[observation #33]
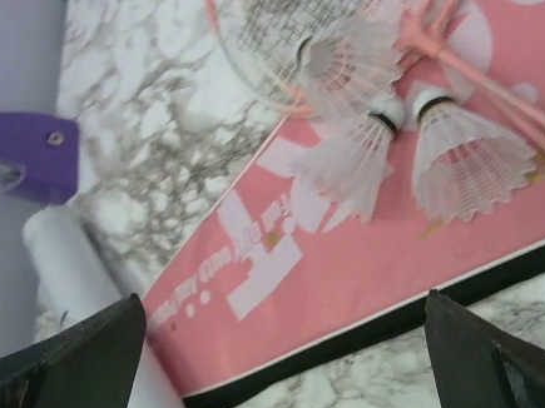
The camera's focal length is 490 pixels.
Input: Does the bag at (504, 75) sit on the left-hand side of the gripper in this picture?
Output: No.
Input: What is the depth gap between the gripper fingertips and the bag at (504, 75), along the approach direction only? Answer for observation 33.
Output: 17.3 cm.
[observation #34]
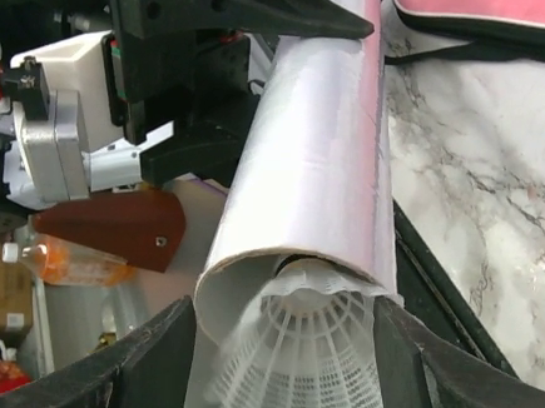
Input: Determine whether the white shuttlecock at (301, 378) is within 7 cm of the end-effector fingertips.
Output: Yes.
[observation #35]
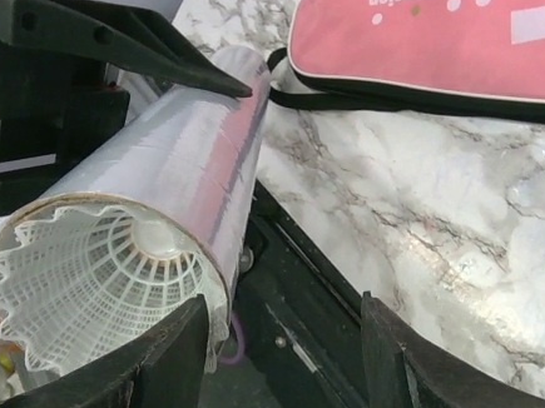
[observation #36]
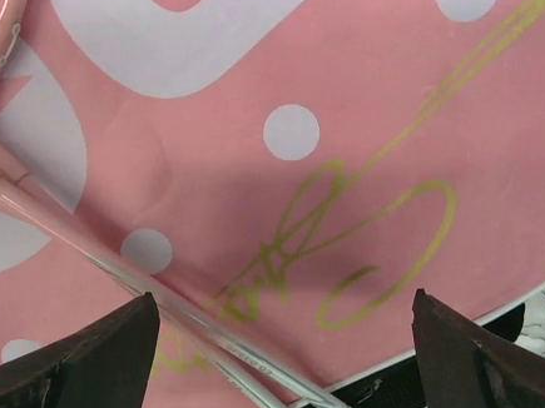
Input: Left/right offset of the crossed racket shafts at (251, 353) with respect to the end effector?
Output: 1.2 cm to the left.
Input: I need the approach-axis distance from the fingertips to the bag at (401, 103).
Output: 6.0 cm.
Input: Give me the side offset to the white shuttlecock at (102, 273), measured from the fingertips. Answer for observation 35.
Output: 6.1 cm to the left.
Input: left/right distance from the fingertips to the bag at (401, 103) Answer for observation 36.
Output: 3.9 cm to the right.
